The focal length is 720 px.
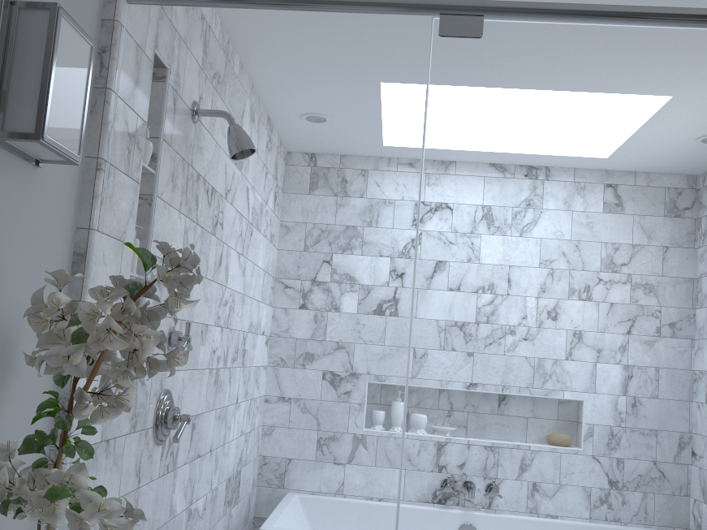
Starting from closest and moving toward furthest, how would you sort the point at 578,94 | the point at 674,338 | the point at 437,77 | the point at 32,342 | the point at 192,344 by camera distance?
the point at 32,342
the point at 192,344
the point at 674,338
the point at 437,77
the point at 578,94

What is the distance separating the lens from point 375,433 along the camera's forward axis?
560 centimetres

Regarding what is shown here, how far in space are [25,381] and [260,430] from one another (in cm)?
449

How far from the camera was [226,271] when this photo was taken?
18.4 feet

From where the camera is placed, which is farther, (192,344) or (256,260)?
(256,260)

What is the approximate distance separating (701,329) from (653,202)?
123cm

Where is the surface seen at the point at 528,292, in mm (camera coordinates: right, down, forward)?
(1458, 232, 6061)

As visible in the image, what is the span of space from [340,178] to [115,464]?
359cm

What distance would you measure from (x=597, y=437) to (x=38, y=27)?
504 centimetres

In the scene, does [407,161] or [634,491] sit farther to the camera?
[407,161]

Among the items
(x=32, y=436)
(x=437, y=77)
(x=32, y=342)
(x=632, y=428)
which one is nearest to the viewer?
(x=32, y=436)

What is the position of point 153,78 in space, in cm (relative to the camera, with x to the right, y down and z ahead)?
(-158, -147, 567)

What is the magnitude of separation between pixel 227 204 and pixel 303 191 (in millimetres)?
1191

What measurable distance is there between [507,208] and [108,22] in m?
5.21

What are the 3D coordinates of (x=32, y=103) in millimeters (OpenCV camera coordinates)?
(-561, -282, 1246)

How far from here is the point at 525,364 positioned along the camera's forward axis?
5.73m

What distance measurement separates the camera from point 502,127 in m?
6.68

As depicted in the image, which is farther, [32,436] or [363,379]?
[363,379]

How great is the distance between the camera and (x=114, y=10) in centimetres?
165

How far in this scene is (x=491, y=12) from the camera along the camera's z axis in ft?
5.33

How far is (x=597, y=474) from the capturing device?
5230 millimetres

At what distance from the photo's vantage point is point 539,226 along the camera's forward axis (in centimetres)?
636

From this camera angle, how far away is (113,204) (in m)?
5.02
